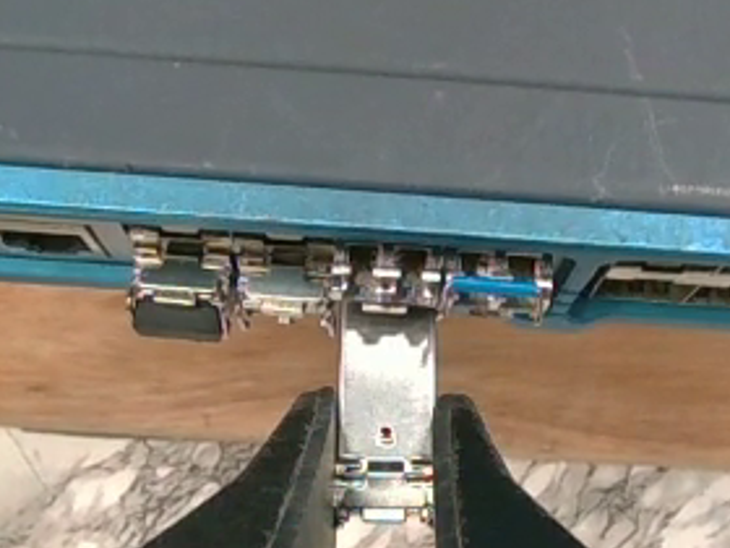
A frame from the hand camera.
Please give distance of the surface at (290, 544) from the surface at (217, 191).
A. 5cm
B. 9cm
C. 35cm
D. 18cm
A
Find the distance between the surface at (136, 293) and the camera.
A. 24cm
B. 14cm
B
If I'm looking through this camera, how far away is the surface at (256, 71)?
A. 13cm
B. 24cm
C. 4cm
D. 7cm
A
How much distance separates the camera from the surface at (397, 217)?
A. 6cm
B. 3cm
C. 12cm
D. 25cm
C
